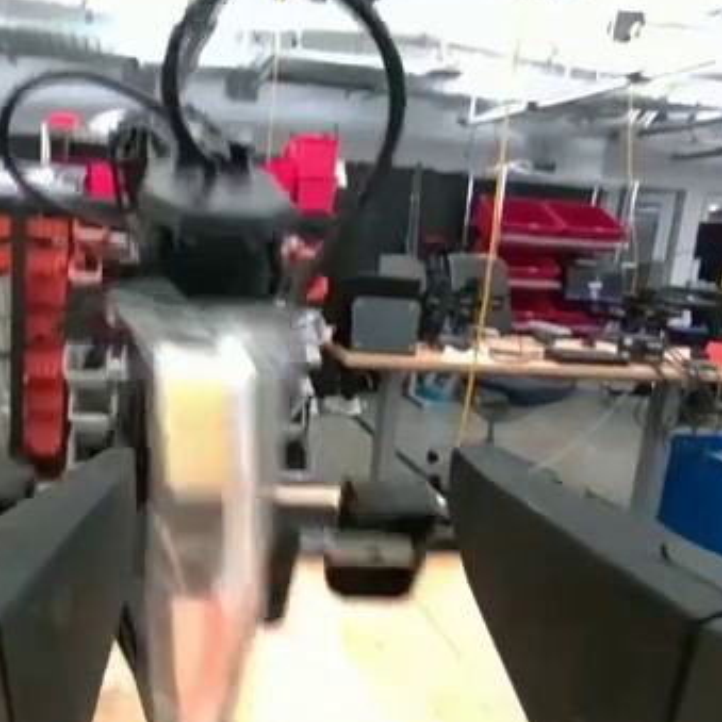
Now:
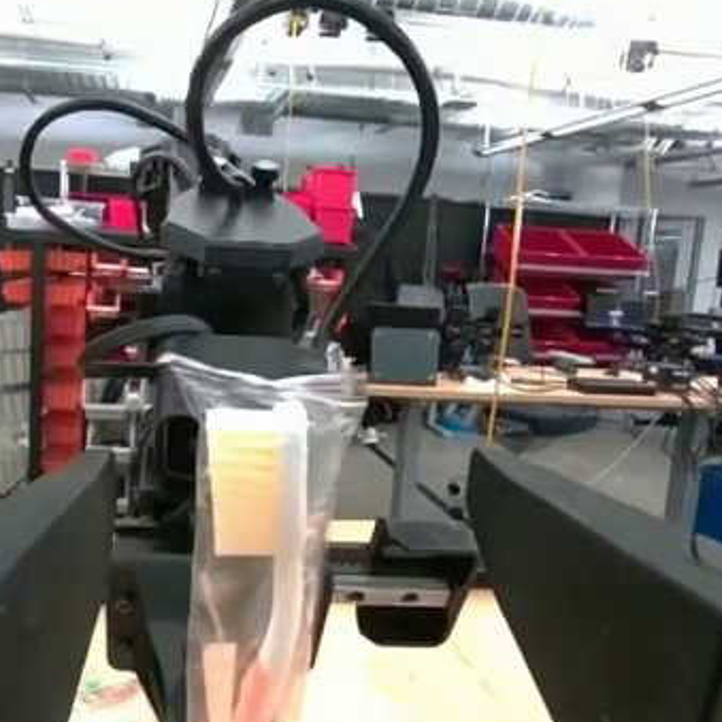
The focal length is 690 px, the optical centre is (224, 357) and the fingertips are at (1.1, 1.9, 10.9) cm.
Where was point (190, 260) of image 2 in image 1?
[166, 230]
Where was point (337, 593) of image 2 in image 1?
[304, 551]
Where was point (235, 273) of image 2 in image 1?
[210, 243]
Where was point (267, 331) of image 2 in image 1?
[241, 300]
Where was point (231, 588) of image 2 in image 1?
[195, 546]
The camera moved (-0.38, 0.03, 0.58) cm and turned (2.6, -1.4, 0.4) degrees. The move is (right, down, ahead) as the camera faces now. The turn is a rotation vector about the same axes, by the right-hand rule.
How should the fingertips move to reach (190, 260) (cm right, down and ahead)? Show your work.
In image 1: (166, 230)
Lens distortion: small
Corrected for the turn = (166, 230) rotated by (-2.6, 1.4, -0.4) degrees = (183, 263)
Shift in x = 183 - 190 = -7 px, too small to triangulate
Depth by eye: about 27.1 cm
Right of the camera = (x - centre x) * depth / focal length = (190 - 224) * 27.1 / 690 = -1.3 cm
Down from the camera = (y - centre y) * depth / focal length = (260 - 357) * 27.1 / 690 = -3.8 cm
From the fingertips = (right, down, depth) - fingertips = (-1.3, -3.8, 27.1) - (1.1, 1.9, 10.9) = (-2.4, -5.7, 16.2) cm
Is that point where the fingertips would close? no
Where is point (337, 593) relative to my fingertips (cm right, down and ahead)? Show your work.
In image 1: (304, 551)
Lens distortion: small
Corrected for the turn = (304, 551) rotated by (-2.6, 1.4, -0.4) degrees = (324, 585)
Shift in x = 324 - 337 = -13 px
Pixels from centre = 324 - 224 = 100 px
Depth = (focal length * move right - pixels from centre * move ahead) / shift = (690 * (-0.38) - 100 * 0.58) / (-13) = (-262.2 - 58) / (-13) = -320.2 / (-13) = 24.6 cm
Right of the camera = (x - centre x) * depth / focal length = (337 - 224) * 24.6 / 690 = 4.0 cm
Down from the camera = (y - centre y) * depth / focal length = (593 - 357) * 24.6 / 690 = 8.4 cm
From the fingertips = (right, down, depth) - fingertips = (4.0, 8.4, 24.6) - (1.1, 1.9, 10.9) = (2.9, 6.5, 13.7) cm
Is that point where the fingertips would close? no
